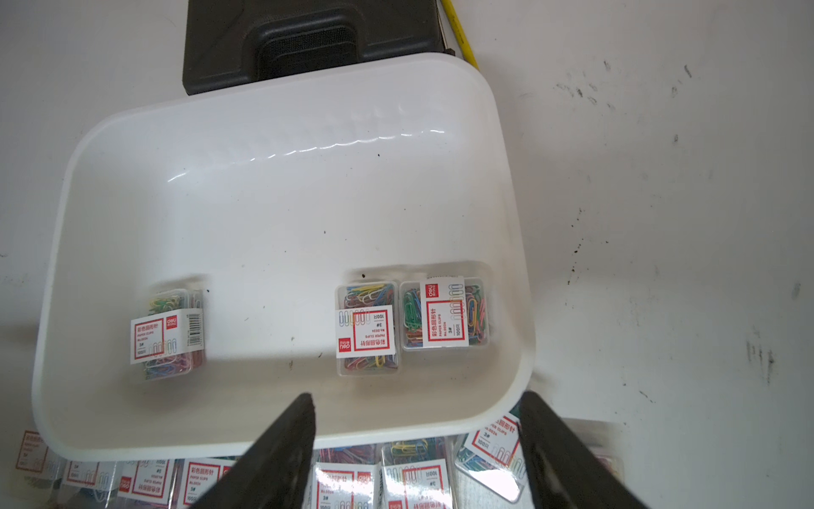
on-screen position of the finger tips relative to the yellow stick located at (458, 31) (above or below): below
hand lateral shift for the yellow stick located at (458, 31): 1.8 inches right
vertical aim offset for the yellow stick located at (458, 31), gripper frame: 5.7 inches up
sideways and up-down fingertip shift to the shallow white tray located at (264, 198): 6.0 inches left, then 0.1 inches up
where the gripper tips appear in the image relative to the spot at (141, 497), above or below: above
